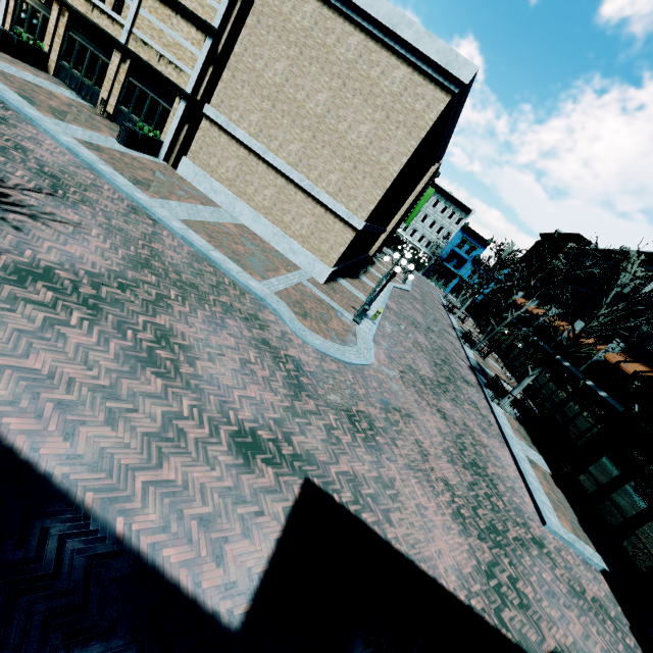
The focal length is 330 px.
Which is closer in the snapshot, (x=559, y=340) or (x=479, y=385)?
(x=479, y=385)

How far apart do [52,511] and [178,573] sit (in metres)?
1.52

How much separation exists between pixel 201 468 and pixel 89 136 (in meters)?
14.8

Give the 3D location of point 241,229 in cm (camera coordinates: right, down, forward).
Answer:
(-402, -460, 1542)

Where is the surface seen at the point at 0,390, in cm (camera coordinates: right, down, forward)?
(-413, 81, 414)

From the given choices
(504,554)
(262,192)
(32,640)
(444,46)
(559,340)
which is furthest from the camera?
(559,340)

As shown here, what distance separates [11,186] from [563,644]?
612 inches

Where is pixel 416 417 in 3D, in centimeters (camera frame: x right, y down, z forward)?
(299, 302, 1080)

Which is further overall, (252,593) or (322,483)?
(322,483)

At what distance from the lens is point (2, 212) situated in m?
6.75

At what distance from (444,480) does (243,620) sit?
21.4 feet

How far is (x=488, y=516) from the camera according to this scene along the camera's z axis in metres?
8.61

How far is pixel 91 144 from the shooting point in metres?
12.5

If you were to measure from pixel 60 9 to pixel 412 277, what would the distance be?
69.9 ft

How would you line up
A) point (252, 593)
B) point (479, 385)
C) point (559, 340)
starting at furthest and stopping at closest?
point (559, 340), point (479, 385), point (252, 593)

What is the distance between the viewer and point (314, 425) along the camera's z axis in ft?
24.0

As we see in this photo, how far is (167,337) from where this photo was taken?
6746 millimetres

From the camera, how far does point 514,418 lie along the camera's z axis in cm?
1739

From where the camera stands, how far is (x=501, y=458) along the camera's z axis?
488 inches

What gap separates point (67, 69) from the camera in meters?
16.8

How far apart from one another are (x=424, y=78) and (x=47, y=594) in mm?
17235

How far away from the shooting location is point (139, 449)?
4.59m

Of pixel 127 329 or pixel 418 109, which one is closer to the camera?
pixel 127 329
